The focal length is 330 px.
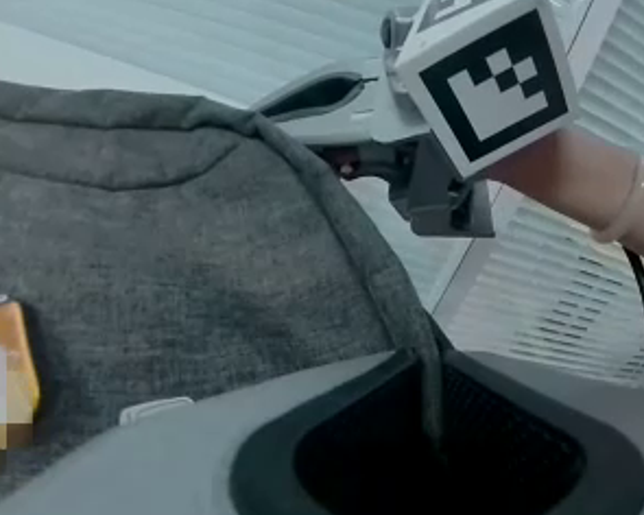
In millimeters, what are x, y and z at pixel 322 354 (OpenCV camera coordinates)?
(-1, 37, 129)

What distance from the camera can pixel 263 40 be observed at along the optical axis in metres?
0.37

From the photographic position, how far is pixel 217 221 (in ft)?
0.49

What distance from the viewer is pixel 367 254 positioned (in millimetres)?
125

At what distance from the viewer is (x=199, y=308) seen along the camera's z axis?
0.451ft

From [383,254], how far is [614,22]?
0.43m

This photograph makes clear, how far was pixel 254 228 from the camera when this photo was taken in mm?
145

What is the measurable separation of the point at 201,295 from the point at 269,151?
6.9cm

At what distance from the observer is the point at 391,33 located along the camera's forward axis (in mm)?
140

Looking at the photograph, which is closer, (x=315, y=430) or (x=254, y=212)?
(x=315, y=430)

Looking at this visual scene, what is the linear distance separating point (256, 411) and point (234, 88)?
432 millimetres

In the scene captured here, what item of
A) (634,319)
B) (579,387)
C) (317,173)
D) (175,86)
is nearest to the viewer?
(579,387)

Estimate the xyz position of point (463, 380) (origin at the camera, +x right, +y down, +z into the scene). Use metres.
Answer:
(0.040, 0.038, 0.091)

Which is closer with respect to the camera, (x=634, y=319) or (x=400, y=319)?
(x=400, y=319)

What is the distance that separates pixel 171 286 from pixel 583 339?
2.255 feet

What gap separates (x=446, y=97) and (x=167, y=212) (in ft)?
0.44

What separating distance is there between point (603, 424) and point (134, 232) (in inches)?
7.10

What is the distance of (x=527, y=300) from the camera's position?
1.591ft

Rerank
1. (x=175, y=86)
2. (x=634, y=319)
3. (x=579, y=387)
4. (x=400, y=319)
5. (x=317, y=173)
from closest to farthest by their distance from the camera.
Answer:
(x=579, y=387), (x=400, y=319), (x=317, y=173), (x=175, y=86), (x=634, y=319)

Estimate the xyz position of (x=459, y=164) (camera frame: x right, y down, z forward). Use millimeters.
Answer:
(59, -40, 131)

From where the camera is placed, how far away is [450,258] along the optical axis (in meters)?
0.47

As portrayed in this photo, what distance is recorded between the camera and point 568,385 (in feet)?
0.23

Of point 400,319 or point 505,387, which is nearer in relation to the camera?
point 505,387
